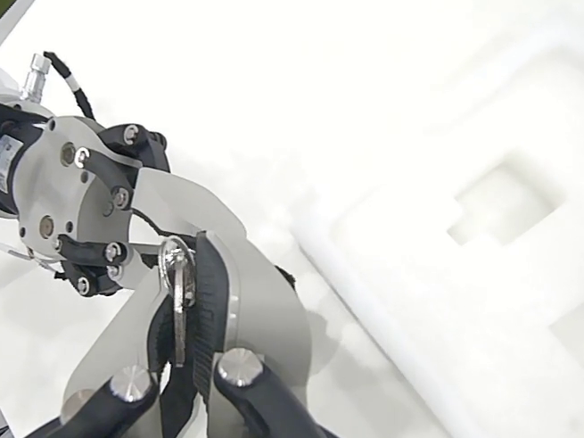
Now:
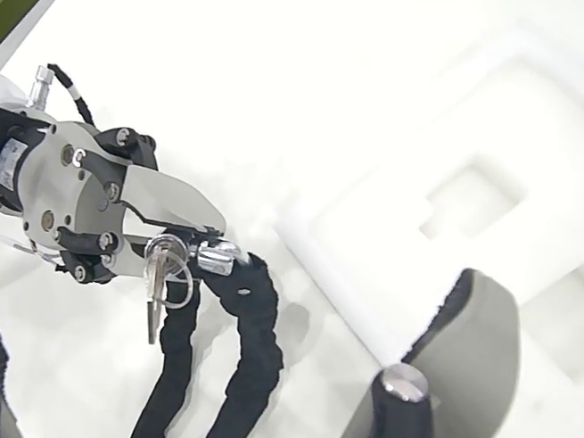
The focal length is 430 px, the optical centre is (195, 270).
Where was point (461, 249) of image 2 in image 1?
[494, 255]
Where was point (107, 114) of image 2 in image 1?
[105, 106]
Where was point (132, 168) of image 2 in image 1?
[143, 171]
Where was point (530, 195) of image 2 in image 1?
[569, 199]
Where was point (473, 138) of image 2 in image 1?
[507, 136]
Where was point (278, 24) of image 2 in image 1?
[289, 10]
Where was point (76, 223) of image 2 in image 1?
[78, 231]
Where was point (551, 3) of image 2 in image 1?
out of view
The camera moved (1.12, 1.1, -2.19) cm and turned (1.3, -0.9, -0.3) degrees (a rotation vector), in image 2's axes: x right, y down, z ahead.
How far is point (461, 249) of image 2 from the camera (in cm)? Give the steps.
Match in image 1: (494, 255)
Lens distortion: too large to triangulate
Depth by eye ≈ 25.5 cm
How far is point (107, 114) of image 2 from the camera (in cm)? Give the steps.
Match in image 1: (105, 106)
Lens distortion: small
With the camera's turn undone = (105, 106) rotated by (-1.3, 0.9, 0.3) degrees = (114, 117)
Shift in x = 114 − 107 = 7 px, too small to triangulate
Depth by eye ≈ 44.2 cm
